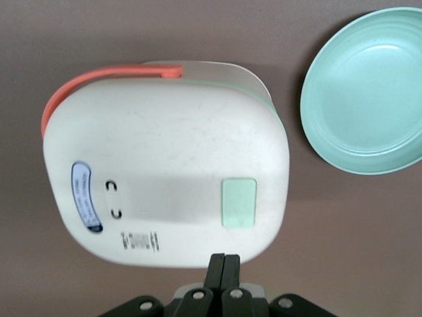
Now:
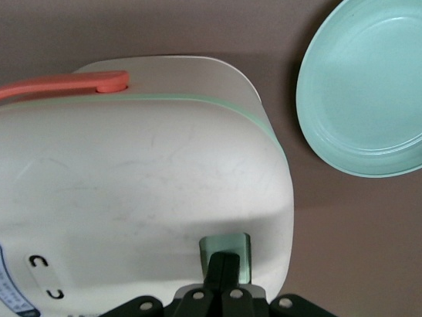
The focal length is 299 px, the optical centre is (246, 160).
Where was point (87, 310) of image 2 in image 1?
[135, 230]
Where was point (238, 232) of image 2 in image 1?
[248, 177]
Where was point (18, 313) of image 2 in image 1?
[87, 227]
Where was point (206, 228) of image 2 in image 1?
[227, 171]
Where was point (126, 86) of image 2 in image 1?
[180, 75]
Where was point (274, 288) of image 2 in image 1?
[270, 230]
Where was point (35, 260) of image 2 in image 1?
[109, 185]
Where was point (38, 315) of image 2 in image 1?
[101, 230]
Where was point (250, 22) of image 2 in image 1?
[268, 41]
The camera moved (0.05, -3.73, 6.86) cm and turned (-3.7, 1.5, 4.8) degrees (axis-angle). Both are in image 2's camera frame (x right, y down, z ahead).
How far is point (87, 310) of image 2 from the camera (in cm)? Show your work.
Match in image 1: (135, 230)
Lens distortion: small
Without the rotation = (135, 230) rotated by (3.7, -1.5, -4.8) degrees = (133, 220)
Shift in y = 220 - 310 = -90 px
Pixels from centre = 220 - 160 = 60 px
Depth = (focal length · move down - pixels from centre · move ahead) / shift = (299 · (-3.73) - 60 · 6.86) / (-90) = (-1115.27 - 411.6) / (-90) = -1526.87 / (-90) = 17.0 cm
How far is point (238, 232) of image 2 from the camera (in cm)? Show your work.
Match in image 1: (248, 177)
Lens distortion: small
Without the rotation = (248, 177) rotated by (3.7, -1.5, -4.8) degrees = (241, 158)
Shift in y = 158 - 232 = -74 px
Pixels from centre = 158 - 160 = -2 px
Depth = (focal length · move down - pixels from centre · move ahead) / shift = (299 · (-3.73) - (-2) · 6.86) / (-74) = (-1115.27 - (-13.72)) / (-74) = -1101.55 / (-74) = 14.9 cm
